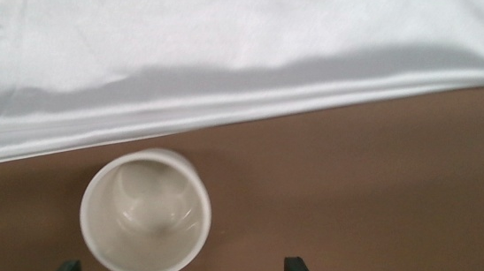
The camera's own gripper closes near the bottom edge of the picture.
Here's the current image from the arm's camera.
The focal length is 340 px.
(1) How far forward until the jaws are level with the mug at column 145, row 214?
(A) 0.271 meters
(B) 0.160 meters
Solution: (B)
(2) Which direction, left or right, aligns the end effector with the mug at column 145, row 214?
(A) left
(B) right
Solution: (A)
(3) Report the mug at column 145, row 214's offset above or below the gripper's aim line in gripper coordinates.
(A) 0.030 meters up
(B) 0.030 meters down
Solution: (B)
